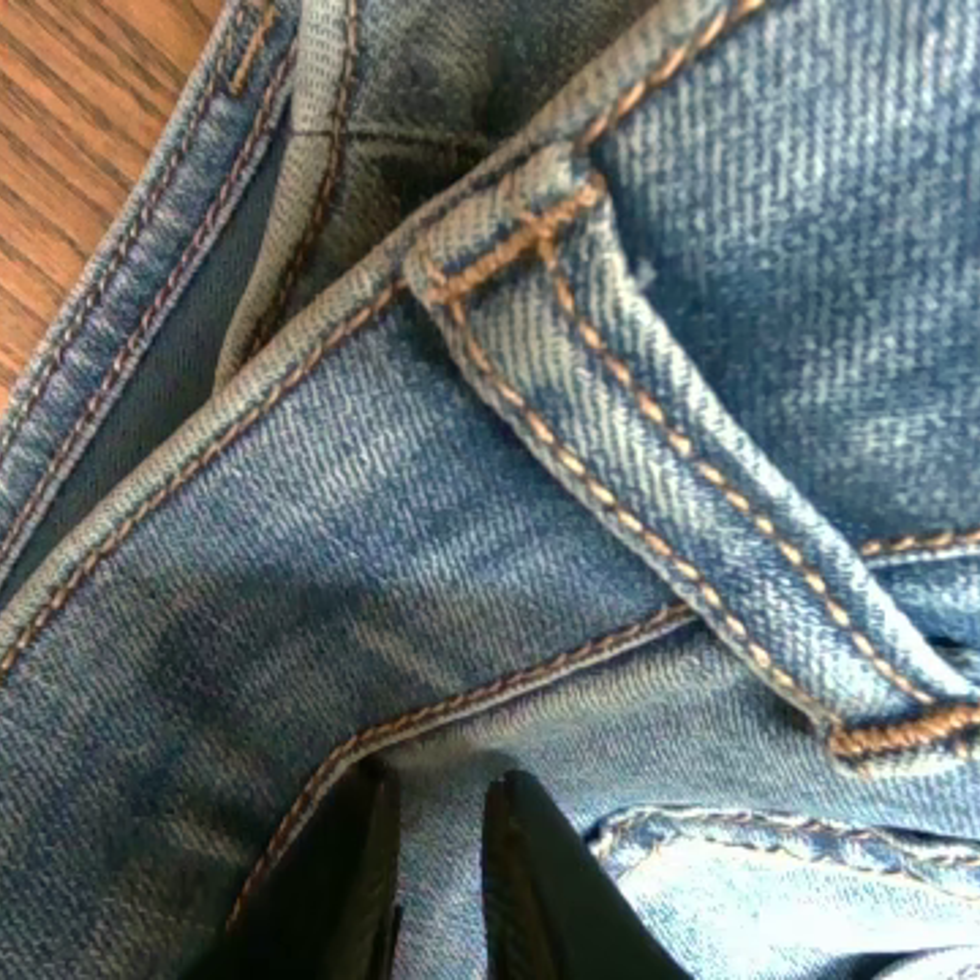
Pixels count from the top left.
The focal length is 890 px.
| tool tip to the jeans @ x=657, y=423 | 4.9 centimetres |
